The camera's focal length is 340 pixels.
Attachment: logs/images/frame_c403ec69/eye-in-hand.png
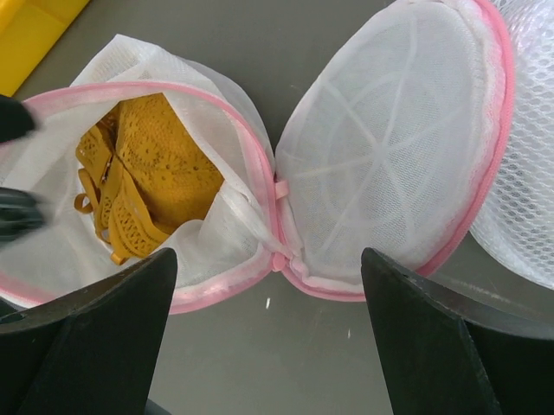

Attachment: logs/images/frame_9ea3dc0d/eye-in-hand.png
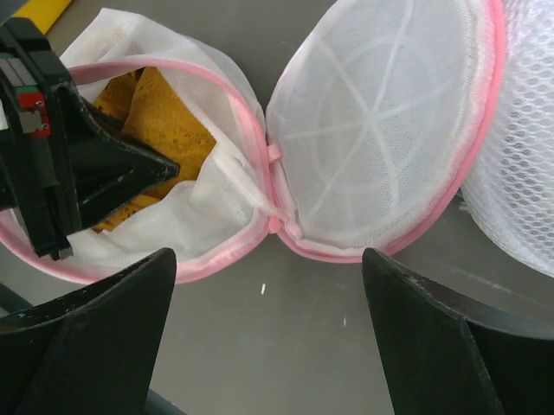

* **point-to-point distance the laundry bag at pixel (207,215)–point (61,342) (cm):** 13.5
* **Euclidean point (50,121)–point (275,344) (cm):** 19.2
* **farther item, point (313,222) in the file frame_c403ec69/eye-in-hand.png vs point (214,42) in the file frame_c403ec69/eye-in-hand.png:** point (214,42) in the file frame_c403ec69/eye-in-hand.png
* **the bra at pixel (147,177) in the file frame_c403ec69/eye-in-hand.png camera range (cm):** 21.6
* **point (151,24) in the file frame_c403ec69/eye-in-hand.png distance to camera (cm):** 30.8
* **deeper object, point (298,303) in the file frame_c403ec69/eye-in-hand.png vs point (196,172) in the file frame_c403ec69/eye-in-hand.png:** point (298,303) in the file frame_c403ec69/eye-in-hand.png
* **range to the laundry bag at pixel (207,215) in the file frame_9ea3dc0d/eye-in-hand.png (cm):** 20.0
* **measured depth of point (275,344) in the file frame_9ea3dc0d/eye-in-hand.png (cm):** 24.2
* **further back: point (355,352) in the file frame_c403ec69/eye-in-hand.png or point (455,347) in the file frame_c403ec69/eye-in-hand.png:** point (355,352) in the file frame_c403ec69/eye-in-hand.png
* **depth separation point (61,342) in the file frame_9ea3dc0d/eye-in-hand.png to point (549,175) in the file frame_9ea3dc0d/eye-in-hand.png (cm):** 6.7
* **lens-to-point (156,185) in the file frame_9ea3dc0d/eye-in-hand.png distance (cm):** 22.4
